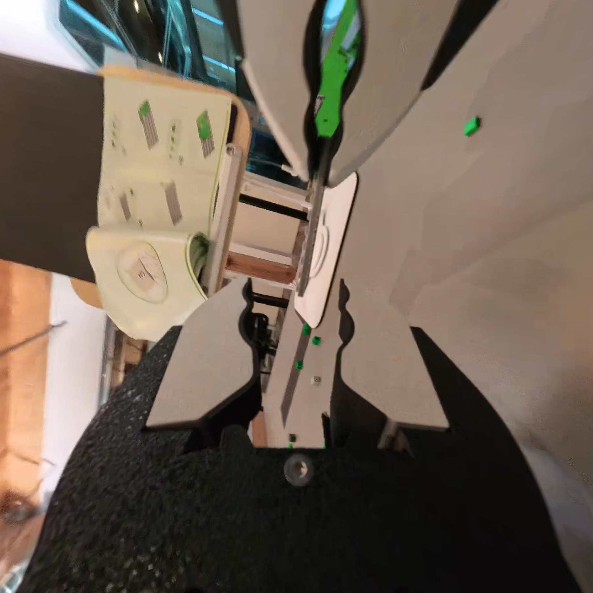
**Question:** How far is the point at 263,301 from where the picture was taken? Answer in a sentence.
**Answer:** From the lens, the point at 263,301 is about 201.1 cm away.

**Question:** Relative to the camera, is the point at 556,279 nearer than the point at 225,220?
**Answer:** Yes

**Question:** camera to the point at 172,413 longer than camera to the point at 157,202?
**Answer:** No

**Question:** Which of these is closer to the viewer: the point at 54,218 or the point at 256,153? Answer in a sentence.
**Answer:** Looking at the point at 54,218 and the point at 256,153, what sits nearer the lens is the point at 54,218.

**Question:** How far do you reckon the point at 263,301 is from the point at 225,220? Answer in a sentence.
**Answer:** Measured point to point, the point at 263,301 and the point at 225,220 are 168.1 cm apart.

